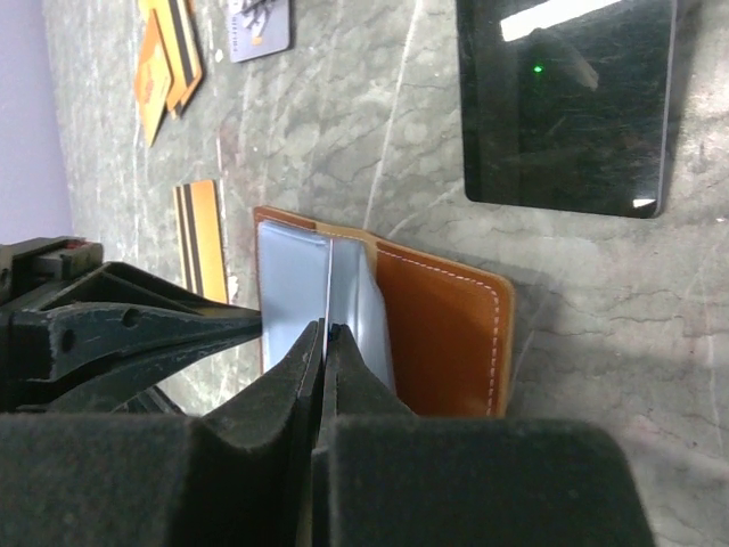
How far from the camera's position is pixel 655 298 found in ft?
0.374

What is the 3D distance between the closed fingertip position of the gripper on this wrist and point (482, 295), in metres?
0.046

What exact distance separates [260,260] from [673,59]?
0.176m

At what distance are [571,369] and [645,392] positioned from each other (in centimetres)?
1.8

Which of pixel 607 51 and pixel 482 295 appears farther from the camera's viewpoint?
pixel 482 295

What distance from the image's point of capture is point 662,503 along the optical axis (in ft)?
0.393

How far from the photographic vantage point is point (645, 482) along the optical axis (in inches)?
4.80

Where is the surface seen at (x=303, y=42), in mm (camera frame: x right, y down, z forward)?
(-25, -94, 200)

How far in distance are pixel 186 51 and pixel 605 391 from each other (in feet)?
0.898

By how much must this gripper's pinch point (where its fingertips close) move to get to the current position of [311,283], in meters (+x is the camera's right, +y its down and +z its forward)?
(-0.011, -0.014, 0.051)

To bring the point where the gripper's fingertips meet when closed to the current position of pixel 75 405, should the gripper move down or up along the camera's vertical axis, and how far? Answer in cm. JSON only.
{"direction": "down", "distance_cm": 2.7}

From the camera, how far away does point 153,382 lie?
0.202m

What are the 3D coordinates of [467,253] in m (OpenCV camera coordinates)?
(0.031, -0.006, 0.153)

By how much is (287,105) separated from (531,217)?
0.128 meters

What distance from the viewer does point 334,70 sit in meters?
0.188

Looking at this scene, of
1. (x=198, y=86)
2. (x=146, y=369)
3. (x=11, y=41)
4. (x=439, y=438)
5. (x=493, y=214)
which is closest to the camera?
(x=439, y=438)

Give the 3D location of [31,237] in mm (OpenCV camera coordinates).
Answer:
(-459, -50, 660)

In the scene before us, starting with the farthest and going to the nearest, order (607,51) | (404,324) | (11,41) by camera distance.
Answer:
(11,41)
(404,324)
(607,51)

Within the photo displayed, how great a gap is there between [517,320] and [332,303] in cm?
7.4

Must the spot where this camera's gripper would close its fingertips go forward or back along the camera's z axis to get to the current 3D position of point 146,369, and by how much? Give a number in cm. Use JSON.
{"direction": "forward", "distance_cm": 4.6}

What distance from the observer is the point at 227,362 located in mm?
315

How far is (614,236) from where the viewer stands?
0.390 feet

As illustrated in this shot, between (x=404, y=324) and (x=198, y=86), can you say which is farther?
(x=198, y=86)

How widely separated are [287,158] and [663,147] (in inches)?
6.11

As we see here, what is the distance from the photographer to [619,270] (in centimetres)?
11.9

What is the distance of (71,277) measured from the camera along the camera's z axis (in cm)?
19.3
